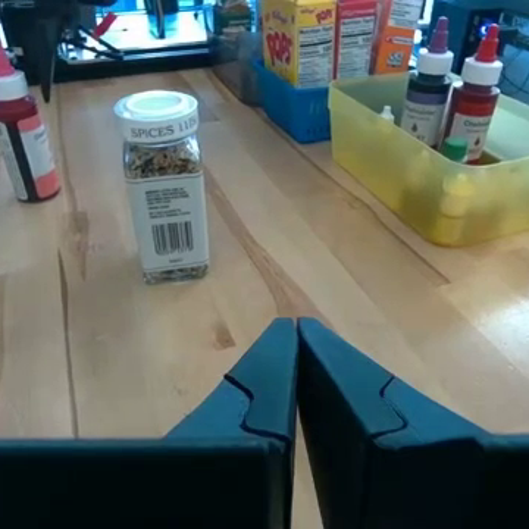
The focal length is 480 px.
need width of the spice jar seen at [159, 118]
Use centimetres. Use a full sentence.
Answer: The span of the spice jar seen at [159, 118] from edge to edge is 4.1 centimetres.
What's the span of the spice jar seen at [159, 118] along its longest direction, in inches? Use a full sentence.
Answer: The estimate for the length of the spice jar seen at [159, 118] is 4.3 inches.
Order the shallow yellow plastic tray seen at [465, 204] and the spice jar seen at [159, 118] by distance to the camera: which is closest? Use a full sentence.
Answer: Of the shallow yellow plastic tray seen at [465, 204] and the spice jar seen at [159, 118], nearest the camera position is the spice jar.
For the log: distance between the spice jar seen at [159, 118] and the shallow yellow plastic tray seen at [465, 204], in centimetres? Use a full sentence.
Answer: The 3D distance between the spice jar seen at [159, 118] and the shallow yellow plastic tray seen at [465, 204] comes to 19.9 centimetres.
